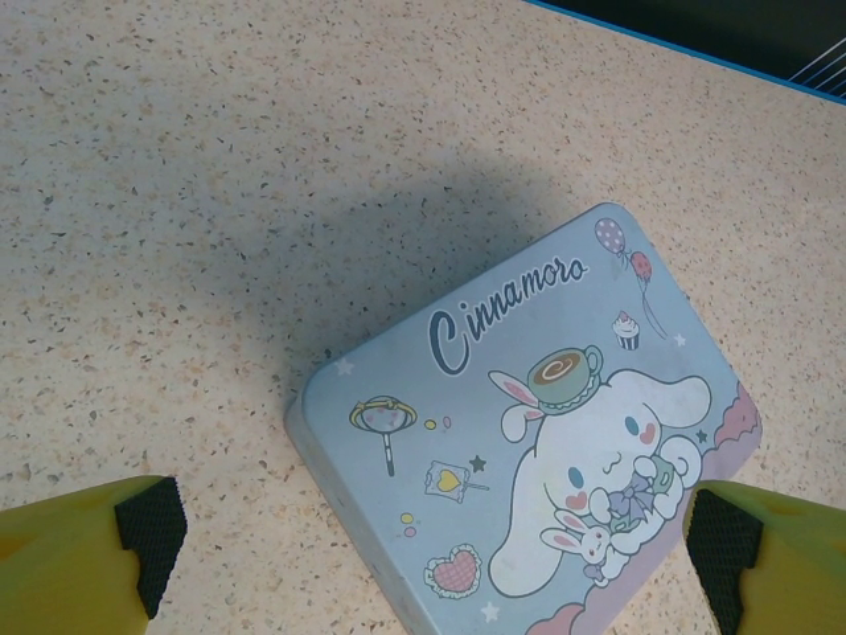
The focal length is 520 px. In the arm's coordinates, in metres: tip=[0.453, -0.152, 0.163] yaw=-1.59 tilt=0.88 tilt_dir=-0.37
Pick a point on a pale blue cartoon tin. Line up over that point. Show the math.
Pale blue cartoon tin: pixel (506, 450)
Going straight down, the gripper lands at: (334, 502)
Offset right in the image ≈ 0.058 m
Offset up in the image ≈ 0.018 m
Image right, in the arm's axes = (cos(yaw), sin(yaw)) = (cos(-1.59), sin(-1.59)) = (-0.019, -1.000)
Image up, in the arm's axes = (-sin(yaw), cos(yaw)) = (1.000, -0.019)
Move = offset right × image right + offset up × image up = 0.058 × (-0.019, -1.000) + 0.018 × (1.000, -0.019) = (0.017, -0.058) m
Goal = tip + move = (0.453, -0.152) + (0.017, -0.058) = (0.470, -0.210) m
Length of the move = √(0.017² + (-0.058)²) = 0.060 m
Lined up to begin with (within 0.02 m)? 0.060 ≥ 0.02, so no
